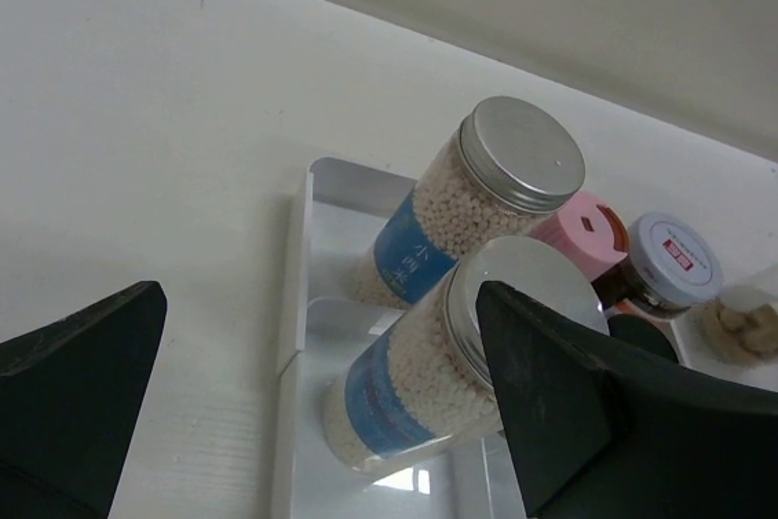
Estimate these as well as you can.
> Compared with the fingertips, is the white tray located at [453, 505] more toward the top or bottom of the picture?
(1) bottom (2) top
1
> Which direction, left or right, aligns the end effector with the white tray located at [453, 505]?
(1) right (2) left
1
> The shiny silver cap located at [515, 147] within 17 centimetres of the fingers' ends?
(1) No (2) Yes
2
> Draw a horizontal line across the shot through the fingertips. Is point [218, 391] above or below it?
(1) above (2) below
2
